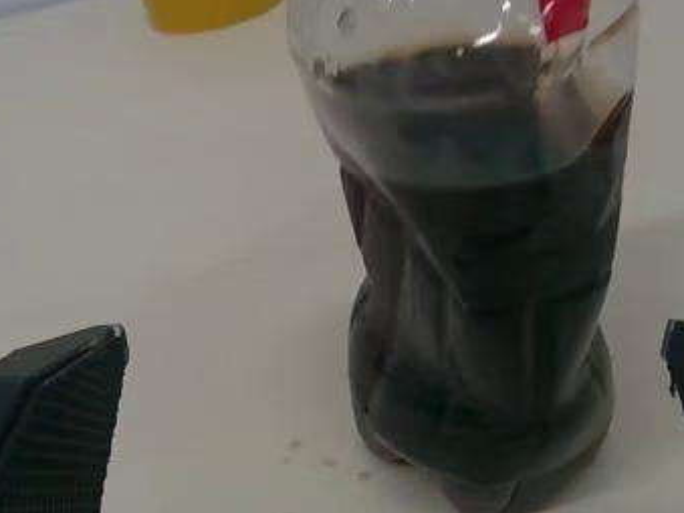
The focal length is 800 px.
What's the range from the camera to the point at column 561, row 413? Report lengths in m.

about 0.154 meters

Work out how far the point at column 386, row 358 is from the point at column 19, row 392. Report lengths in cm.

about 10.1 centimeters

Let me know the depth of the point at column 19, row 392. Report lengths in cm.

about 7.4 centimeters

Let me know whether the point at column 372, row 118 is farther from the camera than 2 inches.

yes

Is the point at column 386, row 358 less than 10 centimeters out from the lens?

no

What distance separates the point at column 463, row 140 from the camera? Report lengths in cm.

about 11.9 centimeters

